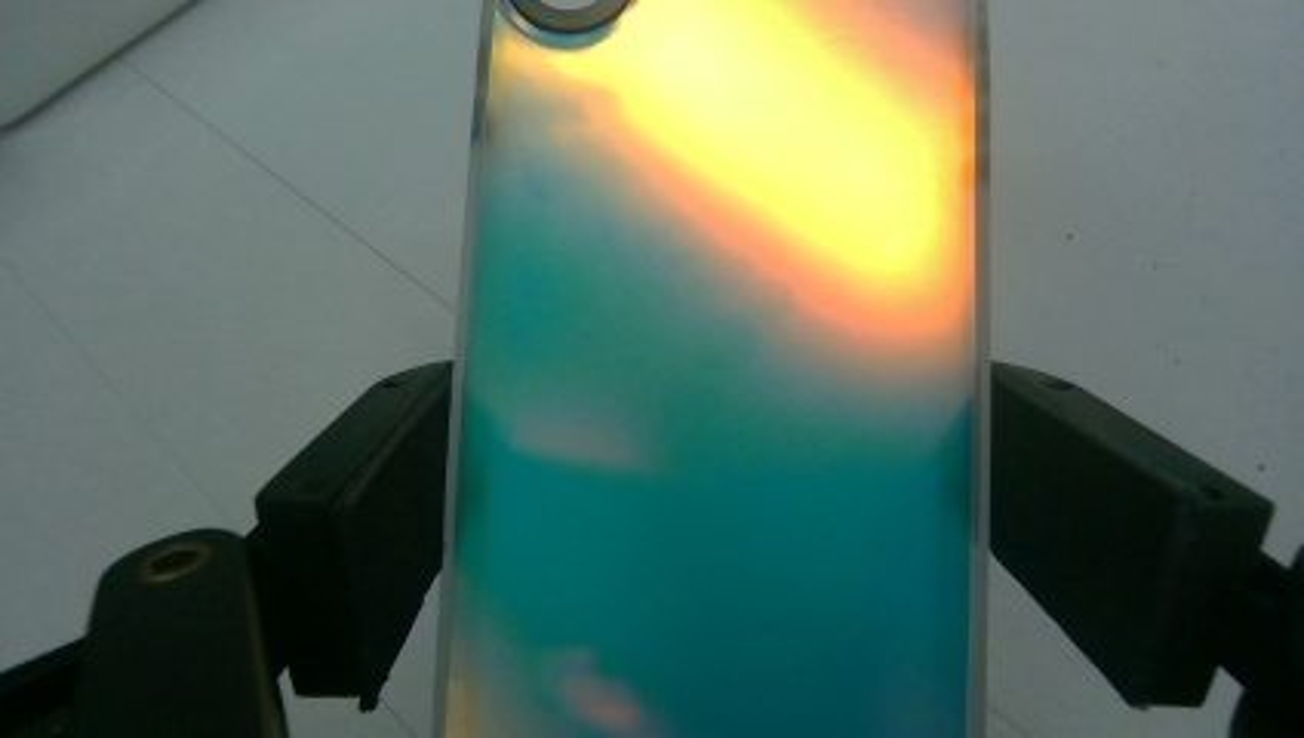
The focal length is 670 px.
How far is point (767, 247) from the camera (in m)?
0.084
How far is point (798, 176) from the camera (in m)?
0.084
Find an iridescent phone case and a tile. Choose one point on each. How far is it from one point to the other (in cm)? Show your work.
Iridescent phone case: pixel (711, 564), depth ≈ 7.9 cm
Tile: pixel (327, 81), depth ≈ 28.1 cm
Gap in the image plane ≈ 20.4 cm
Depth gap = 28.1 − 7.9 = 20.2 cm
Total distance = √(gap in the image plane² + depth gap²) = √(20.4² + 20.2²) = 28.7 cm
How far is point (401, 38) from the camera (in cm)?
28.7
